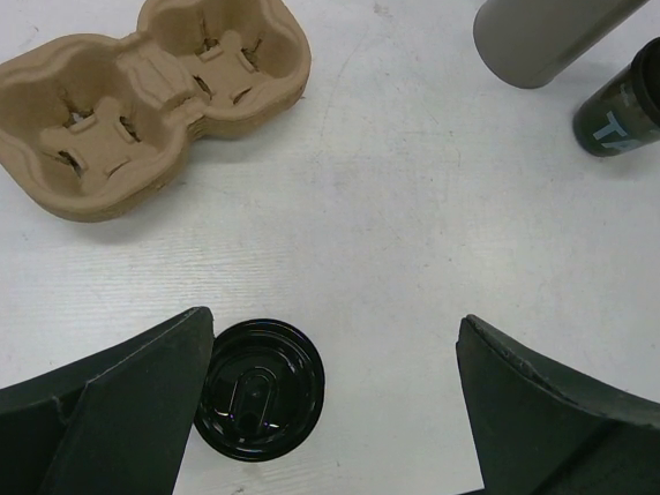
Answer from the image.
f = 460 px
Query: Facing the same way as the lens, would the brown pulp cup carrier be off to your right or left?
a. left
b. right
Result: a
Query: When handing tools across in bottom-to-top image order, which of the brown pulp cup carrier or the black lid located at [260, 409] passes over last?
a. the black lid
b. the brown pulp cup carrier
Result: b
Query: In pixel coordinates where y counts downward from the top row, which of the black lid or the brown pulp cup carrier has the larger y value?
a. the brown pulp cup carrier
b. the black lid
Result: b
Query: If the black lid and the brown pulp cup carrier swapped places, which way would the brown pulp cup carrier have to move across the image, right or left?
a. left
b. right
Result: b
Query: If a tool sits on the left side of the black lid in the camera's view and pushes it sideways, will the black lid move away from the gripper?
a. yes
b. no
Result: b
